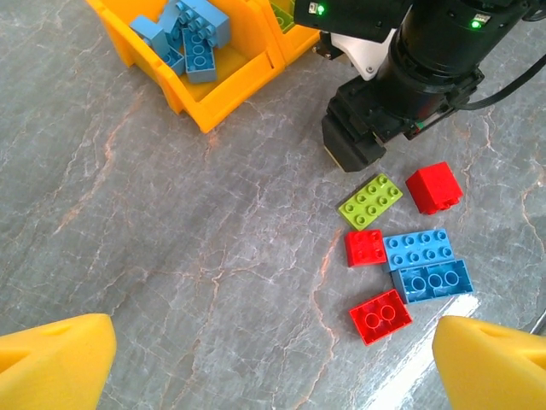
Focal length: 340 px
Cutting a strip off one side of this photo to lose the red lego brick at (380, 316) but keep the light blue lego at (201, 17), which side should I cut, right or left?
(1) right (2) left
(1) right
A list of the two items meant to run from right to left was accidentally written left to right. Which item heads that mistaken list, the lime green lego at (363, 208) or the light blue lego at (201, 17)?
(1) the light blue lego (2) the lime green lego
(1) the light blue lego
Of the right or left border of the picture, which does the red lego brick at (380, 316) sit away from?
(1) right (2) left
(2) left
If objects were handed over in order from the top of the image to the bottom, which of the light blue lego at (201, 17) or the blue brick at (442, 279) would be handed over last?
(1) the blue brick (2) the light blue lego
(1) the blue brick
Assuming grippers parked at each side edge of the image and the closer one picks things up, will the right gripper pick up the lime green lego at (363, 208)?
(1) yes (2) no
(1) yes
